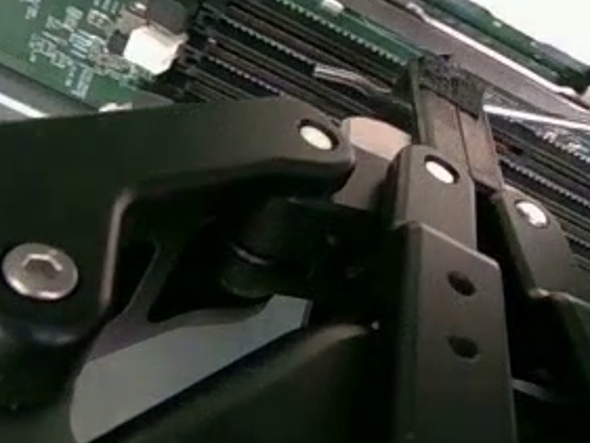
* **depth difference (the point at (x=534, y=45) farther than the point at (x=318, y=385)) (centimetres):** 7.7
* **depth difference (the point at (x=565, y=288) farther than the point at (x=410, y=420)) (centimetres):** 3.9
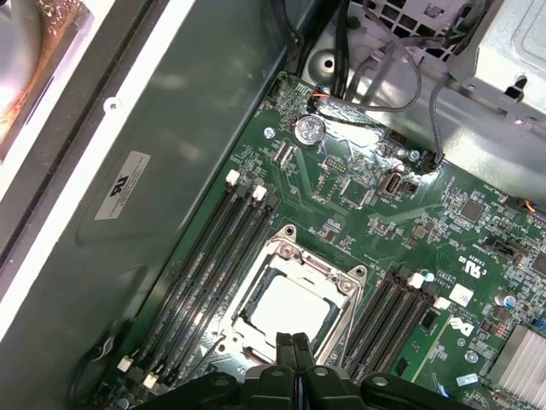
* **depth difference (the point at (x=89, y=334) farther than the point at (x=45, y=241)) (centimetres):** 10.1
